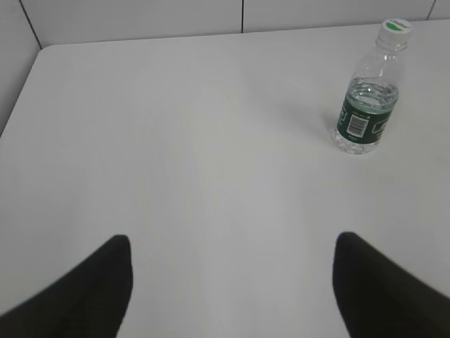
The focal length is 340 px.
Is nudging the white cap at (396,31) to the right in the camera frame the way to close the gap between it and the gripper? No
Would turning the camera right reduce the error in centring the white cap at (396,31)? Yes
